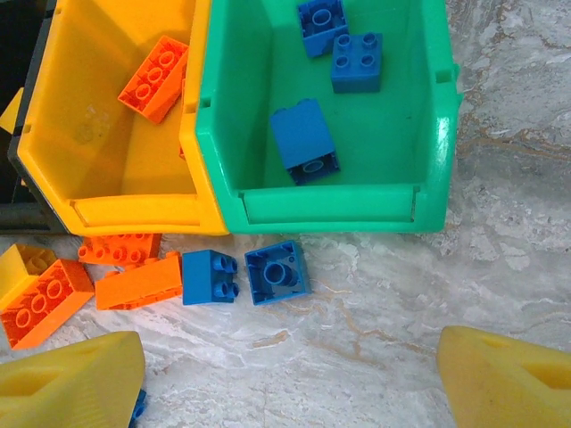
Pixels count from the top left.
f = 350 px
1. Would panning the wrist camera slightly right bring the glossy orange brick at (153, 89) nearer the image centre?
No
2. Which side, right or left, should the arm veer to avoid clipping the glossy orange brick at (153, 89)?
Right
